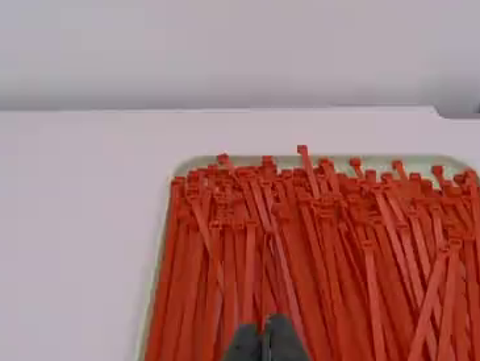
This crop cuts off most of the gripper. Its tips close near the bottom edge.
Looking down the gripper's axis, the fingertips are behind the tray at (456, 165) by 34.1cm.
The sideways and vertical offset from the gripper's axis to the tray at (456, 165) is 17.5cm right and 13.4cm down.
